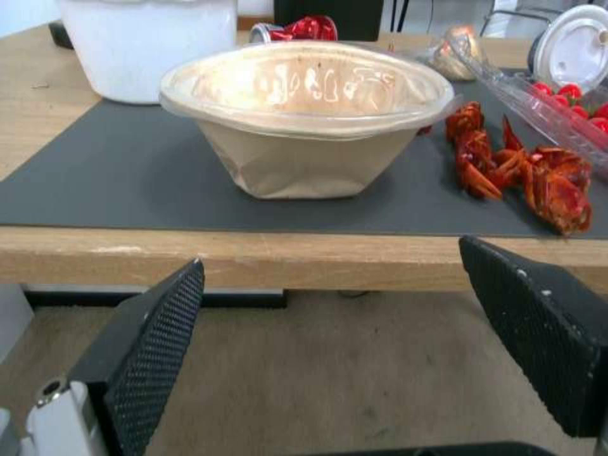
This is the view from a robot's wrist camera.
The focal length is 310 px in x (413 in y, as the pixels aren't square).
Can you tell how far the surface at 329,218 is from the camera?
Depth: 9.3 inches.
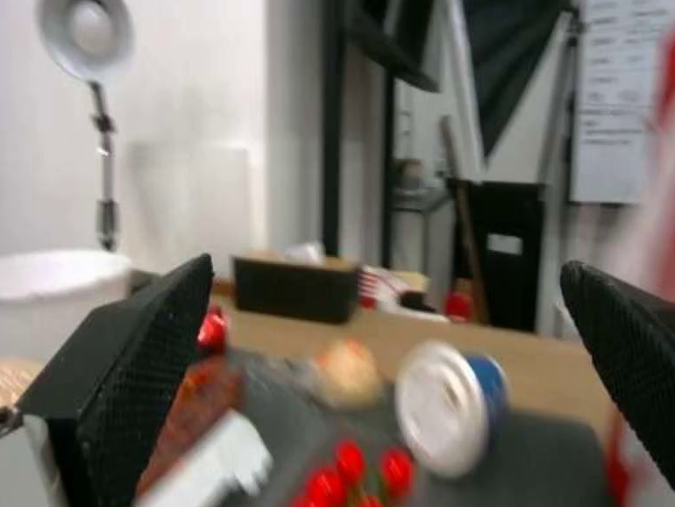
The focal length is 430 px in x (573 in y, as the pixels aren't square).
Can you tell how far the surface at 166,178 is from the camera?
Depth: 38.4 inches.
